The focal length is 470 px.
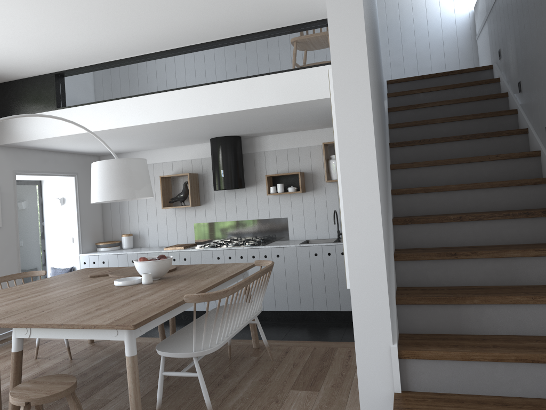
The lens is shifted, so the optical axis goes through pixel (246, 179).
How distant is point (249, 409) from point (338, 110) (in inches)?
77.3

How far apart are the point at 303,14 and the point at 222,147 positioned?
93.8 inches

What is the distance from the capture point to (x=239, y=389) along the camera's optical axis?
332cm

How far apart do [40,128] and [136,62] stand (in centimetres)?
131

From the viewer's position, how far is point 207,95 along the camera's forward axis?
4.47 m

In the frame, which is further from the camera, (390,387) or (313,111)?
(313,111)

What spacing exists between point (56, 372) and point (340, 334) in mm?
2721

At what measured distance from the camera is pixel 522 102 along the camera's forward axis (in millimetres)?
3669

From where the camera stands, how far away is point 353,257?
2.28 metres

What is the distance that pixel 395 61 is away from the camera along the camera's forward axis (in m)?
5.74

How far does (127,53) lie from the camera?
4616mm

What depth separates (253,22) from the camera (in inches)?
161

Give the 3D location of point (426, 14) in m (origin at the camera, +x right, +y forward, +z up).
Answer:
(2.15, 5.63, 1.98)

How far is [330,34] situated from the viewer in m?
2.33

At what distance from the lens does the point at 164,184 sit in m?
6.51

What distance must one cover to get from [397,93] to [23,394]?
3.92m

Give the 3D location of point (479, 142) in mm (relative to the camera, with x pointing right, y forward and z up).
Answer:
(1796, 3620, 283)

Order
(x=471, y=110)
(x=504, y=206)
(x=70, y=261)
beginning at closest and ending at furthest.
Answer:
1. (x=504, y=206)
2. (x=471, y=110)
3. (x=70, y=261)

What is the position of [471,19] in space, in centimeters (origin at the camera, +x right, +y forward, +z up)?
(261, 547, 186)

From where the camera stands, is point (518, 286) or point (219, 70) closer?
point (518, 286)

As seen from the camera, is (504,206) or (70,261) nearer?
(504,206)

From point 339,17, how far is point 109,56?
3.00m

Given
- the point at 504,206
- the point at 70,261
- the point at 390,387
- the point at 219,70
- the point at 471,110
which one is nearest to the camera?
the point at 390,387
